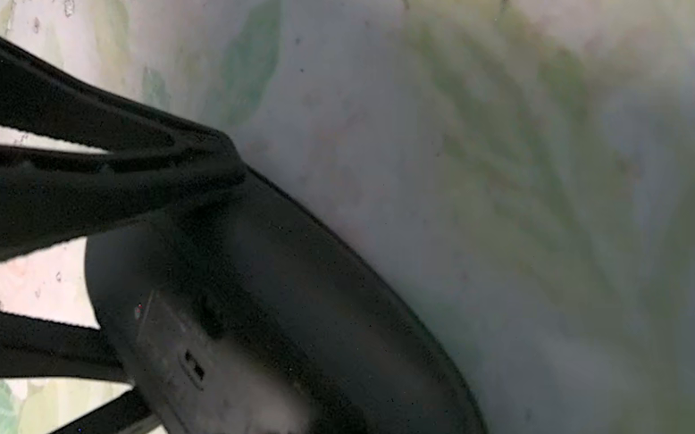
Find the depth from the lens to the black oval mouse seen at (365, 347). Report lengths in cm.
Around 10.6 cm
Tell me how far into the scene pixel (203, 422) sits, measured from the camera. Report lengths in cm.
Around 12.3 cm
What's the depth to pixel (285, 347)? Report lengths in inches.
Around 4.3 in
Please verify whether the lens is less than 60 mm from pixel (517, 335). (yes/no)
No
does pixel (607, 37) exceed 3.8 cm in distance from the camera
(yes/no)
Yes
